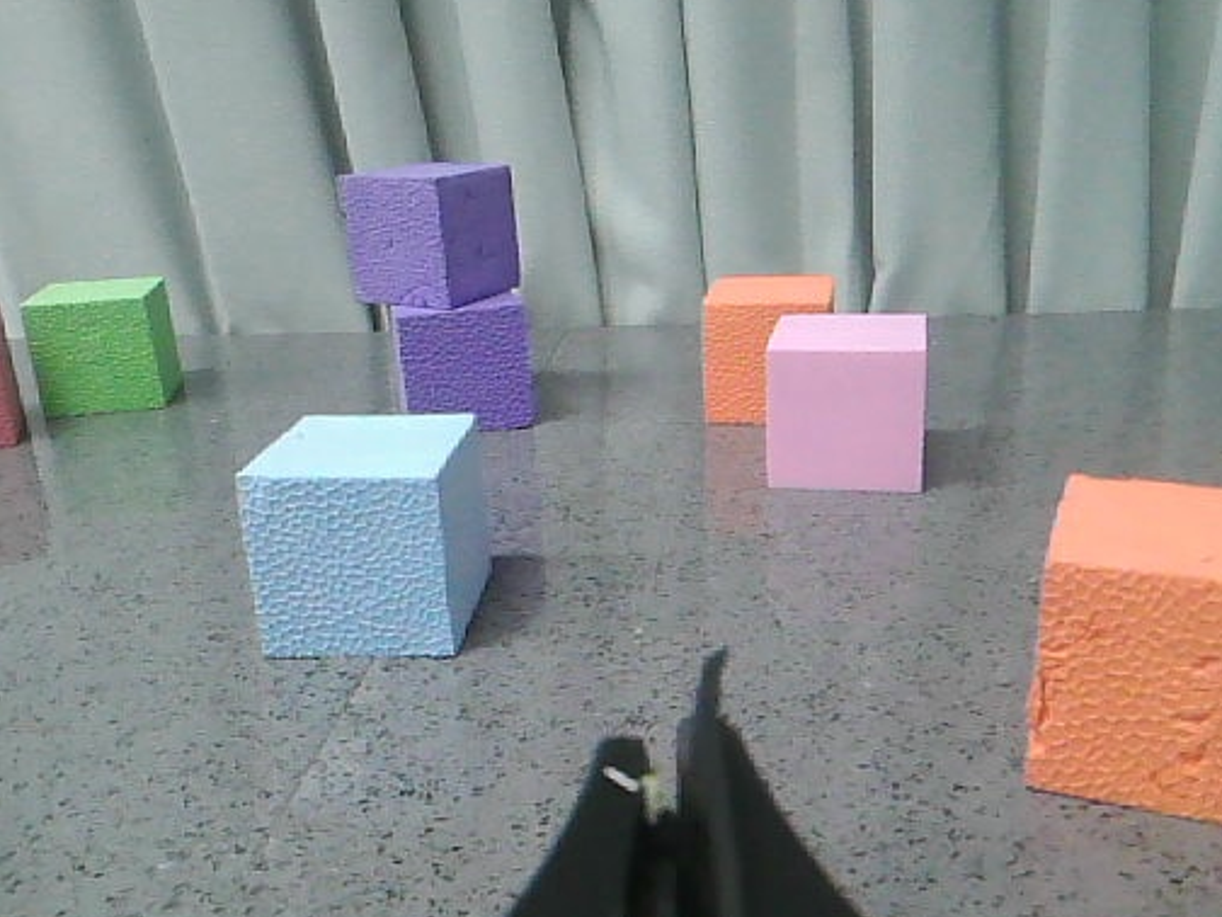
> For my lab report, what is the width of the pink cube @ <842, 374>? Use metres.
0.061
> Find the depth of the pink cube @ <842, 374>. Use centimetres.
46.3
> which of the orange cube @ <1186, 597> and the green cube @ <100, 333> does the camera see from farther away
green cube
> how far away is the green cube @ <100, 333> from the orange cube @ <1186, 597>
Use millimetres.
543
